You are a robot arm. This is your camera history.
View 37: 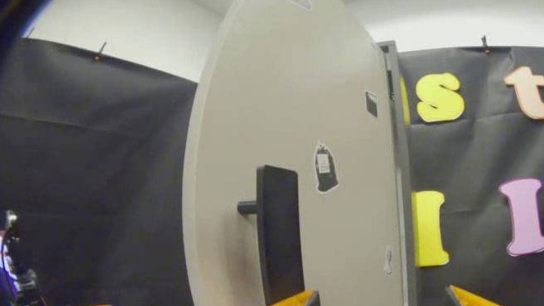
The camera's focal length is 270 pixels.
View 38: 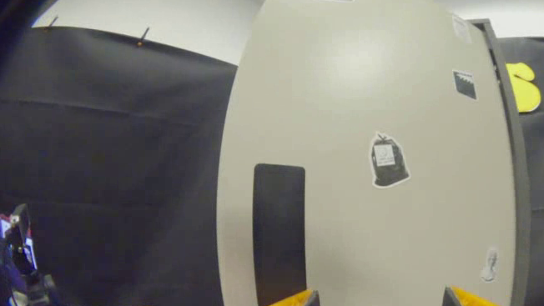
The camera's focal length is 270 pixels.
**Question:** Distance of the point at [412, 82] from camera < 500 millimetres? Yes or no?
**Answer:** yes

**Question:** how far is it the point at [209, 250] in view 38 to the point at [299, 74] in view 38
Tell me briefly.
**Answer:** ~735 millimetres

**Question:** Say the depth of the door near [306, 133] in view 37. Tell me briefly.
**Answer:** 253 millimetres, roughly.

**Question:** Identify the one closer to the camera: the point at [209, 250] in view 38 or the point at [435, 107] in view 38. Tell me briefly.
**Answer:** Should be the point at [435, 107] in view 38.

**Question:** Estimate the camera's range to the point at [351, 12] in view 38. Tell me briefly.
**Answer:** Looks like 255 millimetres.

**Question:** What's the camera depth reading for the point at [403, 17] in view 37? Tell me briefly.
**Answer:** The depth is 1159 millimetres.

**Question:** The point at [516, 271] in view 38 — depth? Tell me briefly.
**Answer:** It's about 211 millimetres away.

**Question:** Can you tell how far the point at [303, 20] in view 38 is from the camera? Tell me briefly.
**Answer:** Roughly 237 millimetres.

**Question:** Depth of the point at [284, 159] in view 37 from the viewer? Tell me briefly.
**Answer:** About 224 millimetres.

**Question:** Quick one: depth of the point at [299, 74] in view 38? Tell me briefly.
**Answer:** The depth is 220 millimetres.

